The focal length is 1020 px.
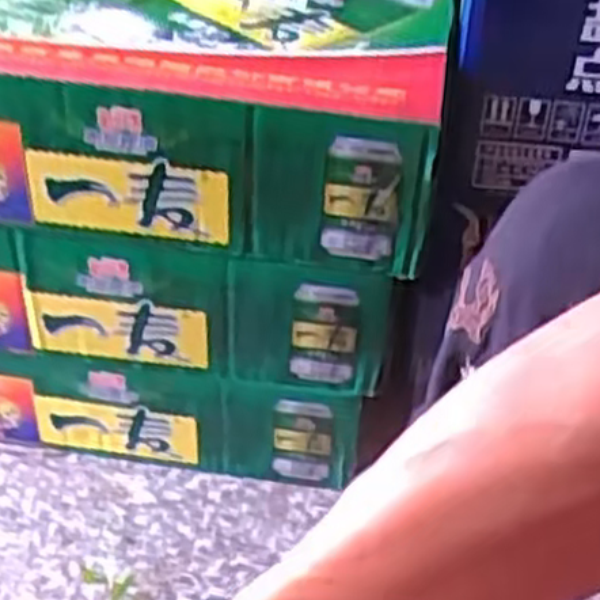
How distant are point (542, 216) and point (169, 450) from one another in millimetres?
573

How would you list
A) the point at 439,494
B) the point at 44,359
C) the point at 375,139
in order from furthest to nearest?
the point at 44,359 > the point at 375,139 > the point at 439,494

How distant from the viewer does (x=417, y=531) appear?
251mm

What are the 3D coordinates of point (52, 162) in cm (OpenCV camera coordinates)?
(-17.0, -9.4, 71.8)

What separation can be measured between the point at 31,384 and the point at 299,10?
1.236 ft

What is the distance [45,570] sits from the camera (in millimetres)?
809

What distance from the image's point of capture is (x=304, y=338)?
2.553ft

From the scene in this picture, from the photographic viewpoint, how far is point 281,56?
73.1 cm

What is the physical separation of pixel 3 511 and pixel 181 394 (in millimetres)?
182

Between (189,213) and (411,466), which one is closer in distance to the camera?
(411,466)

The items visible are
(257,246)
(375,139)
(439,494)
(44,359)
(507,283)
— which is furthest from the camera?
(44,359)

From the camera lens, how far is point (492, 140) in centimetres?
76.9

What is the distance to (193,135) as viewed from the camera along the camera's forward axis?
2.253 feet

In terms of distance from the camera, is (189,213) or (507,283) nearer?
(507,283)

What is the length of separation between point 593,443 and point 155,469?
68.1 centimetres

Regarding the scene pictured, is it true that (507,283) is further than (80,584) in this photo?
No

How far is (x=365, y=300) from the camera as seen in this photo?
75.1 centimetres

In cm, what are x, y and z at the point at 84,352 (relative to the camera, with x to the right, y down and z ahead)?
(-17.2, 4.3, 82.3)

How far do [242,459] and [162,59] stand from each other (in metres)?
0.35

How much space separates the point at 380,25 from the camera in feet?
2.58

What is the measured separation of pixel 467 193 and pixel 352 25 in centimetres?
15.5

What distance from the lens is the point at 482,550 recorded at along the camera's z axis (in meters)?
0.25

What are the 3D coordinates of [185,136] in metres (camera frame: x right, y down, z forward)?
(-0.076, -0.108, 0.690)
